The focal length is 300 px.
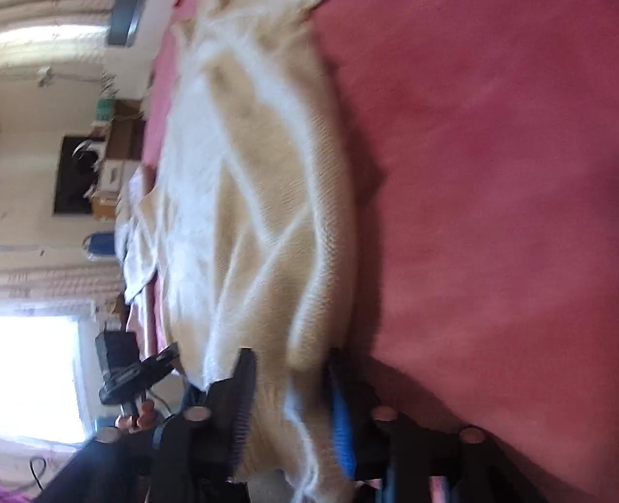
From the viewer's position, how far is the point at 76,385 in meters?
1.463

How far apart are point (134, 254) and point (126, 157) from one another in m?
1.715

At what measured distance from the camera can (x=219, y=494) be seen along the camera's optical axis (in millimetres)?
311

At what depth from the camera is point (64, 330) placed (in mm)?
1524

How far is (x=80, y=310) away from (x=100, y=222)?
28.76 inches

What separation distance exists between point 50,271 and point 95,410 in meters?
1.053

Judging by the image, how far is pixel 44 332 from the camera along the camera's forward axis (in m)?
1.410

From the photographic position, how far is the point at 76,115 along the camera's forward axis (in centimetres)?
172.0

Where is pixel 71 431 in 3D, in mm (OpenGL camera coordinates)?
(-1697, -1269, -1312)

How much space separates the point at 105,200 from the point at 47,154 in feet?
3.054

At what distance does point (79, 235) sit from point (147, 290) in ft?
6.136

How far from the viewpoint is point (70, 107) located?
1.622 metres

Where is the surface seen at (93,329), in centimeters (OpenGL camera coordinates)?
(-153.8, -53.6, -165.7)

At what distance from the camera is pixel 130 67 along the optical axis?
4.820 feet

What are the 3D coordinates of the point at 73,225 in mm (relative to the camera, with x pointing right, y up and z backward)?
(-1804, 238, -1755)

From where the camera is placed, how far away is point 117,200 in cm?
168.3

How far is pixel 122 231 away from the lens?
1.341 m

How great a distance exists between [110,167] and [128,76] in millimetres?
688
